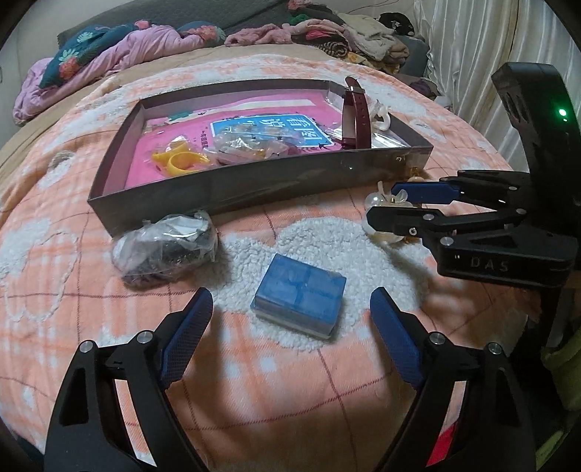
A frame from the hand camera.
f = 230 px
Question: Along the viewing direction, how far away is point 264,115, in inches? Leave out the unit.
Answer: 10.2

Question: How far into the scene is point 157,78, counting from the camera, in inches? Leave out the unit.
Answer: 17.5

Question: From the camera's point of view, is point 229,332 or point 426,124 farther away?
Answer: point 426,124

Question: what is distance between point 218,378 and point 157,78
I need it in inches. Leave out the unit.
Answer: 27.7

